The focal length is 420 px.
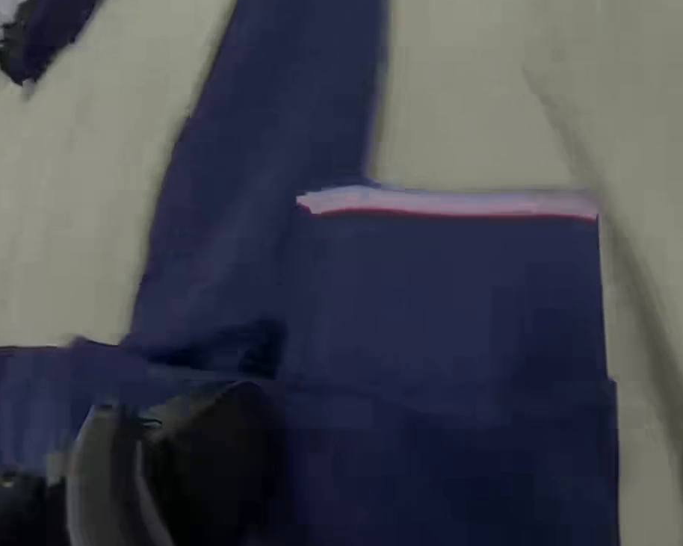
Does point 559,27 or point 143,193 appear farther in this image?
point 143,193

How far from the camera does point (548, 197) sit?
0.402 ft

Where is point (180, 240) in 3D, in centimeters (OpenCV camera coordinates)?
(-7.2, -1.1, 18.4)

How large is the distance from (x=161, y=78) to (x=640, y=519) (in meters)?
0.34

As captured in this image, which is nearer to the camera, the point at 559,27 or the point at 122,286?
the point at 559,27

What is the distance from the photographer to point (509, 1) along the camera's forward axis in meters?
0.15

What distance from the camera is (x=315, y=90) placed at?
0.542 feet

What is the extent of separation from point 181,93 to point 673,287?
10.81 inches

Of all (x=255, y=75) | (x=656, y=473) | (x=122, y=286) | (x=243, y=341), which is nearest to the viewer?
(x=656, y=473)

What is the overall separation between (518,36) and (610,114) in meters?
0.05

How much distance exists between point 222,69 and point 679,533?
273 millimetres

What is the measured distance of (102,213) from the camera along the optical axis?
0.26 m

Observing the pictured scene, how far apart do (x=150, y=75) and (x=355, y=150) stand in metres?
0.22

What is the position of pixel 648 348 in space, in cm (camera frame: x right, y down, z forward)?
(8.5, 2.6, 10.0)

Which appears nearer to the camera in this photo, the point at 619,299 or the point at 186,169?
the point at 619,299

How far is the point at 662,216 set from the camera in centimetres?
10.2

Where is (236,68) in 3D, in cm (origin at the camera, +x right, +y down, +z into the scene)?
(-5.9, -9.9, 19.9)

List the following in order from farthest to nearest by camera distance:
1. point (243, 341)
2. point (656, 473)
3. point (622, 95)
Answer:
1. point (243, 341)
2. point (622, 95)
3. point (656, 473)

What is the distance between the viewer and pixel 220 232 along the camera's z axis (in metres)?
0.17

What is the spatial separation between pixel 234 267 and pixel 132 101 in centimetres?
20.5

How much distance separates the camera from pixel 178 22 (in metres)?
0.28

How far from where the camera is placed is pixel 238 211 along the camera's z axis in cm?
16.6

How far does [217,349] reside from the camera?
15.9 cm
